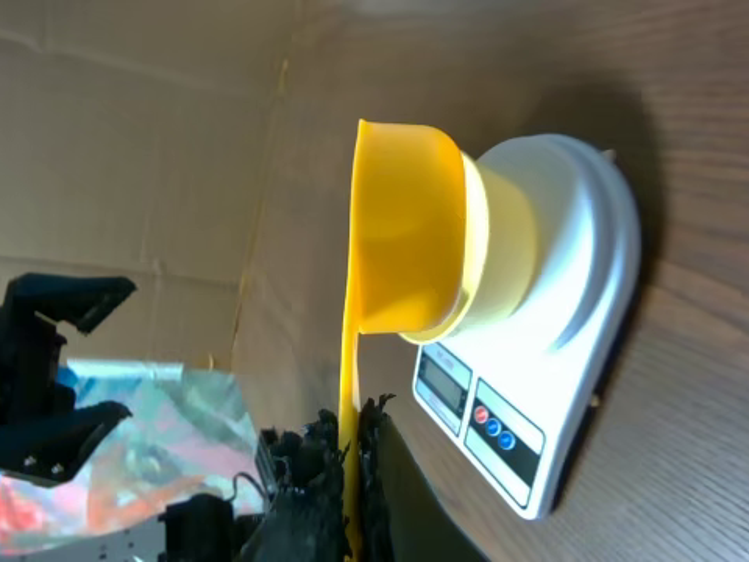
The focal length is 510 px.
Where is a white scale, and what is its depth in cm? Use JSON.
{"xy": [506, 377], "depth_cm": 32.0}
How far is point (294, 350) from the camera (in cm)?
76.2
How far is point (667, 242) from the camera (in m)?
0.258
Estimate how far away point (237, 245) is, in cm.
108.2
